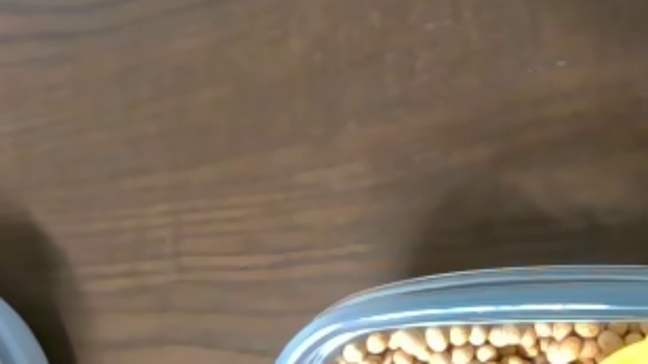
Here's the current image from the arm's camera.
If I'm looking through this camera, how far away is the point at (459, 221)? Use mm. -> ~244 millimetres.
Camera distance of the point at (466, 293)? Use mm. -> ~174 millimetres.
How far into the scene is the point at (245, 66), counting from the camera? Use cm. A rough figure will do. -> ~29 centimetres.
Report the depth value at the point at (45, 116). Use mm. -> ~343 millimetres.
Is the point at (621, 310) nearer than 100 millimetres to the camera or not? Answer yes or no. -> No.
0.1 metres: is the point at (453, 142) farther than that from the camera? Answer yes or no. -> Yes.
